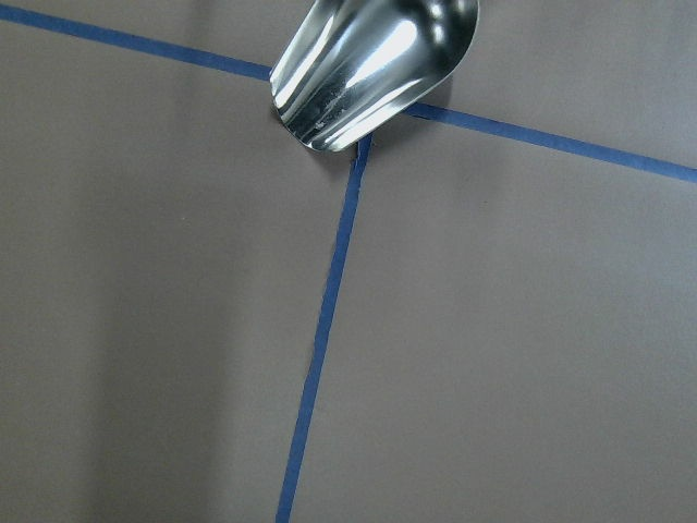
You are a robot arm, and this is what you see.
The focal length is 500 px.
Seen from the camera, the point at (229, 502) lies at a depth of 36.4 centimeters.
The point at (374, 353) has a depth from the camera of 36.6 centimeters.
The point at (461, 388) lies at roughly 37.1 centimeters from the camera.
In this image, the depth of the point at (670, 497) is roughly 38.6 centimeters.
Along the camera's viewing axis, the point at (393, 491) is 37.2 centimeters out.
